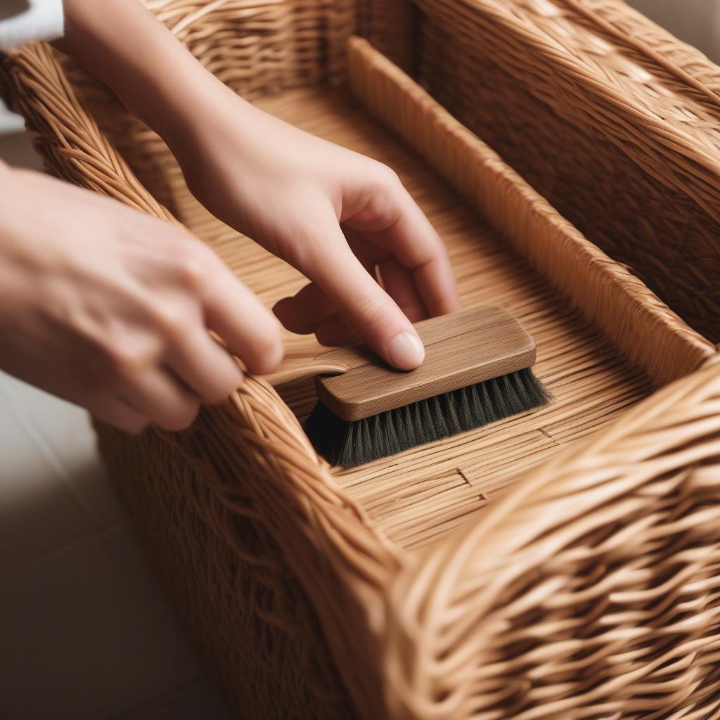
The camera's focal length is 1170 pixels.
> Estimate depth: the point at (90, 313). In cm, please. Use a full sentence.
The camera sees the point at (90, 313) at a depth of 40.1 centimeters.
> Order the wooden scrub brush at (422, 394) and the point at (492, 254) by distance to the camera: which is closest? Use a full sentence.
Of the wooden scrub brush at (422, 394) and the point at (492, 254), the one in front from the camera's view is the wooden scrub brush at (422, 394).
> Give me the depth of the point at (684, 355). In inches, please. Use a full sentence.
Along the camera's viewing axis, the point at (684, 355) is 19.9 inches out.
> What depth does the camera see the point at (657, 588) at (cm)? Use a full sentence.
Measured from the camera, the point at (657, 588) is 42.3 centimeters away.
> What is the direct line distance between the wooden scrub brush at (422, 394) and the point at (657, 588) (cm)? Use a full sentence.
Measured point to point, the wooden scrub brush at (422, 394) and the point at (657, 588) are 13.1 centimeters apart.
